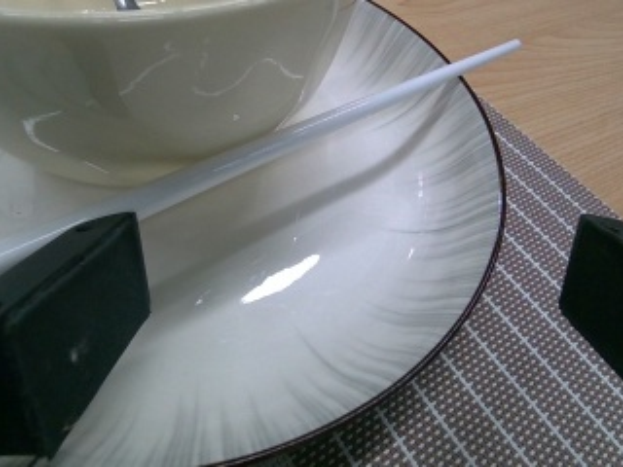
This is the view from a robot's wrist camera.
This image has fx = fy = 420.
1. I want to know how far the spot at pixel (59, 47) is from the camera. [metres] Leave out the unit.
0.064
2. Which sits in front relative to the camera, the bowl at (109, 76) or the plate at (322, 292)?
bowl
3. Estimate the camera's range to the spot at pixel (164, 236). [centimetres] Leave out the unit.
12.3
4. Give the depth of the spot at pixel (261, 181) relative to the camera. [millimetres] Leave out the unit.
139
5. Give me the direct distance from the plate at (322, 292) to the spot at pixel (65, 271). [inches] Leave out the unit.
2.6
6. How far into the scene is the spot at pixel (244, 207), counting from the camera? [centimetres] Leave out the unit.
13.2
